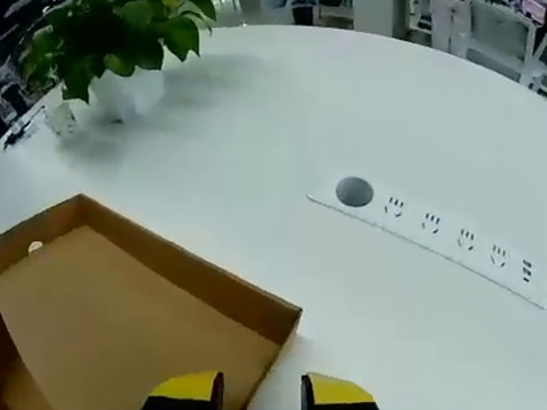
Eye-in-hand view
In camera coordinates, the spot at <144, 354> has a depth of 158mm.
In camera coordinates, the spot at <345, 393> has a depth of 76mm.
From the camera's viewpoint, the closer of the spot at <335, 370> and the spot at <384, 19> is the spot at <335, 370>.
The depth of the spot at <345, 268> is 237mm.
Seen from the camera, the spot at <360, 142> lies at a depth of 342mm.
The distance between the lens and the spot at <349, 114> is 385mm.
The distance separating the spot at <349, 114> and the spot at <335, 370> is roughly 333mm.
